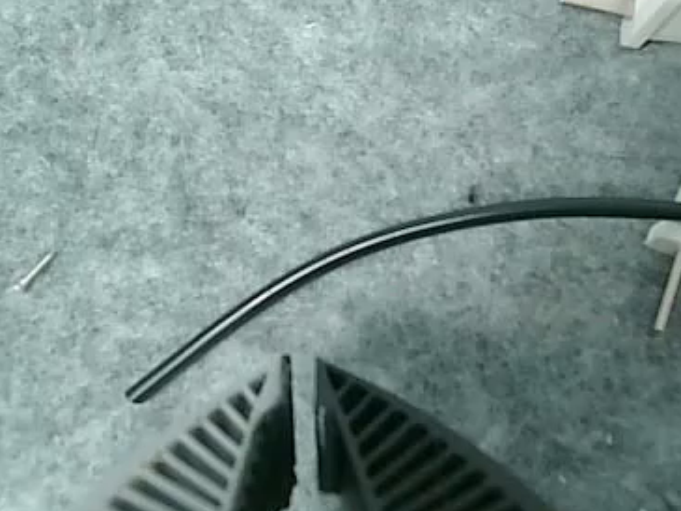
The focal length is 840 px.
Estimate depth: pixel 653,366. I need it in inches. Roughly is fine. 6
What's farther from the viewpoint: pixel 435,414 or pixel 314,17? pixel 314,17
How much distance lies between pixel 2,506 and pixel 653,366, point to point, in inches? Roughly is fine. 5
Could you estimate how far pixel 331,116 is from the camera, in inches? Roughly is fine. 7
